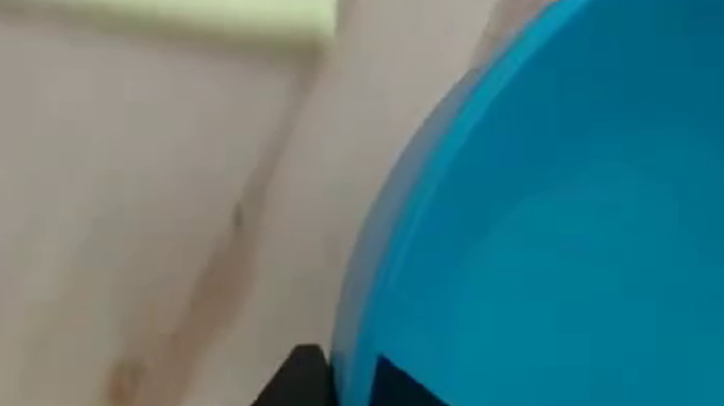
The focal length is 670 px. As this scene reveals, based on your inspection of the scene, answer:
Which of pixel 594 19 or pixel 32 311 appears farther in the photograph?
pixel 32 311

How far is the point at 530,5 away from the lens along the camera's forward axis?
26.1cm

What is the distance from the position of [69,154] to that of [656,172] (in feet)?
0.524

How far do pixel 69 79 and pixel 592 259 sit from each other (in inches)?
6.21

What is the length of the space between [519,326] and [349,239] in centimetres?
10.9

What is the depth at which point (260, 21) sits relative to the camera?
22.4 cm

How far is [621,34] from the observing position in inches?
4.60

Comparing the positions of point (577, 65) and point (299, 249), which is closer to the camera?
point (577, 65)

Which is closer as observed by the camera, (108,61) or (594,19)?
(594,19)

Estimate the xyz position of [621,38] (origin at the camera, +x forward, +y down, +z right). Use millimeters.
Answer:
(118, -26, 41)

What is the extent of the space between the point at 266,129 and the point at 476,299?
11.9 cm

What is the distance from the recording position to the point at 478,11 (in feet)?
0.831

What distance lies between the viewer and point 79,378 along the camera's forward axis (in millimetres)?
199

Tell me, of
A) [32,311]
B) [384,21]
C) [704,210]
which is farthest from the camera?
[384,21]

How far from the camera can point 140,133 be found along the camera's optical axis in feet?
0.684

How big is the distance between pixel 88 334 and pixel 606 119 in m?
0.159

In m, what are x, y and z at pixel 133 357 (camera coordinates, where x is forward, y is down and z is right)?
(0.205, 0.050, -0.073)

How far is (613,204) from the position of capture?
0.134m

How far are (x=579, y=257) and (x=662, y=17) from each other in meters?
0.044

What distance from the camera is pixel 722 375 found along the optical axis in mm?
147

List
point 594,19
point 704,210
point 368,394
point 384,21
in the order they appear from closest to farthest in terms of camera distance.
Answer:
point 368,394, point 594,19, point 704,210, point 384,21

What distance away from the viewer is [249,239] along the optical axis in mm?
220

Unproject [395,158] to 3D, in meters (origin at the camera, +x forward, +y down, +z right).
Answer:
(0.240, -0.015, 0.010)
